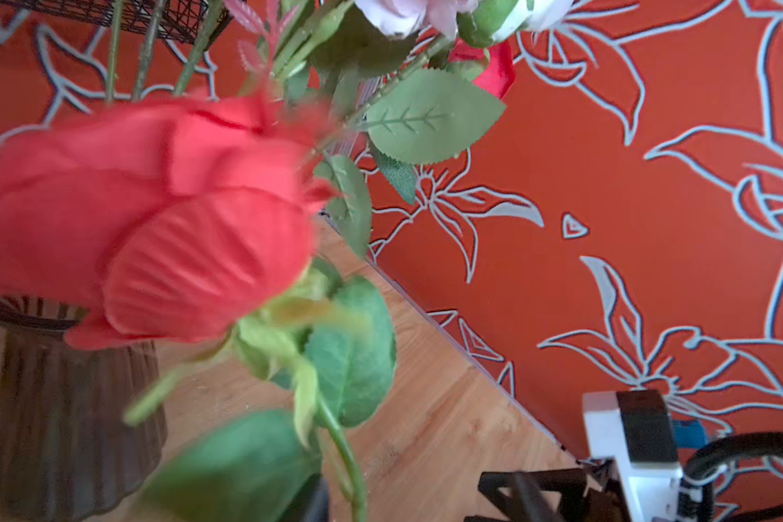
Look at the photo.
Query: If you were moving the red rose located at <138, 214> instead, would you move it right or left, as the camera sees it, to put it dead centre?
Result: right
Query: Should the camera pan left to bring the red rose located at <138, 214> to the centre of the shot?
Result: yes
Query: Would the red rose located at <138, 214> take up less of the picture if it were relocated to the vase located at <72, 461>'s position?
Result: yes
